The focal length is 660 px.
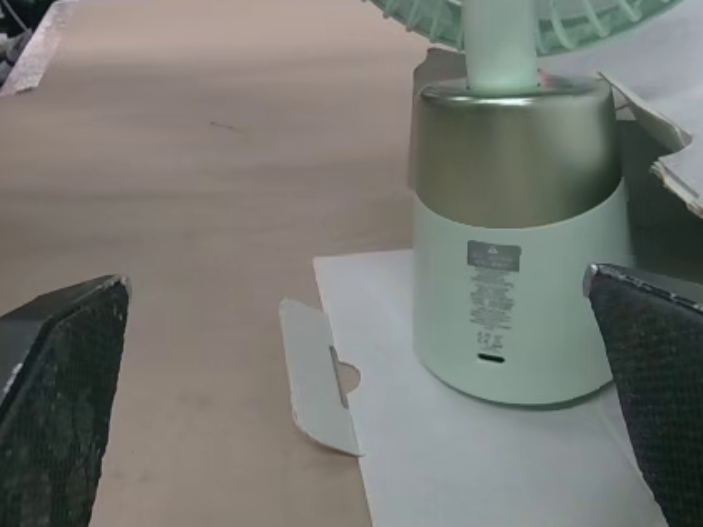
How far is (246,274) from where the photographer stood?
0.263m

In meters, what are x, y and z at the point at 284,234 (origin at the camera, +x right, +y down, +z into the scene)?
(-0.031, -0.012, 0.288)

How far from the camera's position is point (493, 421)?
0.698 ft

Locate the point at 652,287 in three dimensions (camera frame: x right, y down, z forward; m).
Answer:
(0.039, 0.003, 0.086)

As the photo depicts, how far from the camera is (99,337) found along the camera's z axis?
84mm

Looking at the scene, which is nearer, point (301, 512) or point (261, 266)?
point (301, 512)

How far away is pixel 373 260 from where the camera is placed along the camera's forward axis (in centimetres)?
27.6

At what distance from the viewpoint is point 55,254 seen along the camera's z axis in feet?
0.879

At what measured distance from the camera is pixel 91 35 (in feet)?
1.698

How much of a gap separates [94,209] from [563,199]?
0.690 feet

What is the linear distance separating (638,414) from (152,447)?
0.147 meters

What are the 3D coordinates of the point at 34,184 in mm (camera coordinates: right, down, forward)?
(-158, -39, 310)

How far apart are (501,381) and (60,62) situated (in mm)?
411

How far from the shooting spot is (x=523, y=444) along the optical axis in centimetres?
20.6

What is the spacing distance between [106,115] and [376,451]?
27.9 centimetres

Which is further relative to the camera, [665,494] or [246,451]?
[246,451]

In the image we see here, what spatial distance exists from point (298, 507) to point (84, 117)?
28.8 cm

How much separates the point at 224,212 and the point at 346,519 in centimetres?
16.2

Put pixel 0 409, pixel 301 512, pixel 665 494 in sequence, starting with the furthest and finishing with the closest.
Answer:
pixel 301 512 > pixel 665 494 > pixel 0 409

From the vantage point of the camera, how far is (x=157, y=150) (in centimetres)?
34.6

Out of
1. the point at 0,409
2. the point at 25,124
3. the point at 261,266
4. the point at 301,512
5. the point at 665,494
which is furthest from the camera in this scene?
the point at 25,124

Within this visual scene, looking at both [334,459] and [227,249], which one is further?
[227,249]

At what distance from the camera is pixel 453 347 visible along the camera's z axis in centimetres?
21.8
